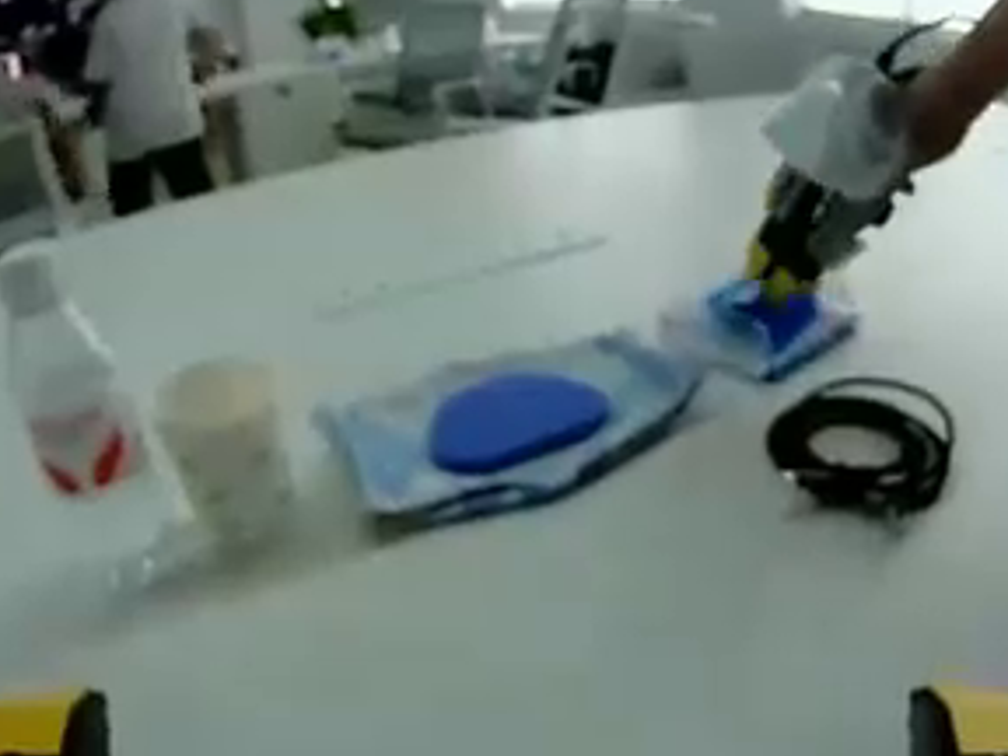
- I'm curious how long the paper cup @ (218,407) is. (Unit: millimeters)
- 96 millimetres
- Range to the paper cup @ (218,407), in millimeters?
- 339 millimetres
